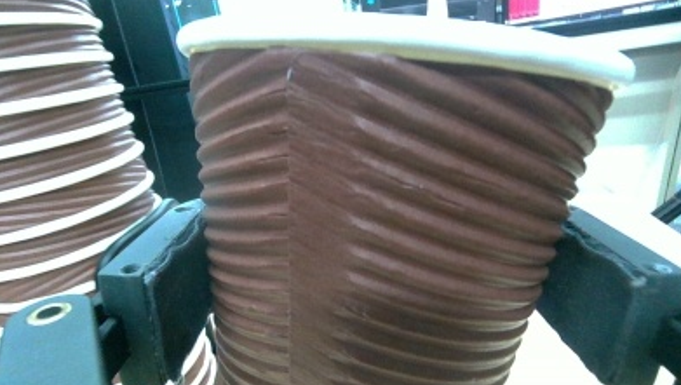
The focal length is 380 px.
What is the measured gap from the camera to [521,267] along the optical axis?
68mm

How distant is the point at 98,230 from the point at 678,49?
1.77 meters

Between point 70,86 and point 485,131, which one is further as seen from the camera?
point 70,86

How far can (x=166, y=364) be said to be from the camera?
6.9cm

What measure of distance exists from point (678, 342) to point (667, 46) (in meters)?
1.71

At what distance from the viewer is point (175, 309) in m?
0.07

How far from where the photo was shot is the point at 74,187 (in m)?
0.15

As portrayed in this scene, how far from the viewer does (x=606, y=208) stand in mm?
374

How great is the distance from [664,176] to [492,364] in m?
1.84

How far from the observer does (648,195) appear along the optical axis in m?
1.53

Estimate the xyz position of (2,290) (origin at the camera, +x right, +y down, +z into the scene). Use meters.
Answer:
(-0.134, 0.039, 0.148)

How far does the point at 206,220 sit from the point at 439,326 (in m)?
0.05

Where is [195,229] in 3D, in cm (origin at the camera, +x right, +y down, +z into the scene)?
(-3.0, 0.8, 7.9)

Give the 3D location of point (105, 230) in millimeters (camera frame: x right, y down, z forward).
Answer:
(-101, 17, 161)

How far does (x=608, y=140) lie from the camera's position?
4.859 feet

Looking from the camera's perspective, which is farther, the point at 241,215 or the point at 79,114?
the point at 79,114

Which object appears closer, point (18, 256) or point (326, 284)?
point (326, 284)

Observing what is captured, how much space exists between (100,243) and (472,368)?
0.16 metres

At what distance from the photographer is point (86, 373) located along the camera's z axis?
4.9 centimetres

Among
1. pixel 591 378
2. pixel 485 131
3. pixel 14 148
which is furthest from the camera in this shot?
pixel 591 378

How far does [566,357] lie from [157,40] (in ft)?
4.18

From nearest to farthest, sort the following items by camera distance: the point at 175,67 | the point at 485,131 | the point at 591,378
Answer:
the point at 485,131 < the point at 591,378 < the point at 175,67

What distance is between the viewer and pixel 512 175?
0.06m
